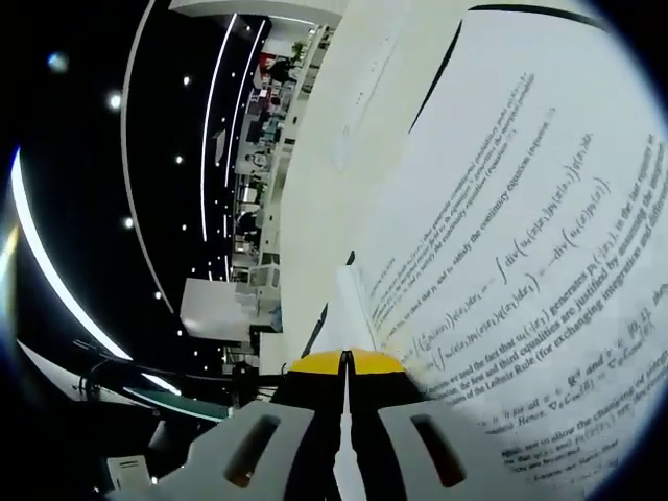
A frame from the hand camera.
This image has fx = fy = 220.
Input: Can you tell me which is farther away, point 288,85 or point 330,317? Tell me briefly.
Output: Looks like point 288,85.
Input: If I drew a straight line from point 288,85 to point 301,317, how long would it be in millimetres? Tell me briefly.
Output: roughly 4118 millimetres
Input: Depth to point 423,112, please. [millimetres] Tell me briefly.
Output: Estimated at 106 millimetres.
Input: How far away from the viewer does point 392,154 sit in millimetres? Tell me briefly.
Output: Roughly 147 millimetres from the viewpoint.
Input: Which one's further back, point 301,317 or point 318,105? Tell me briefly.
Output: Point 318,105 lies farther out.
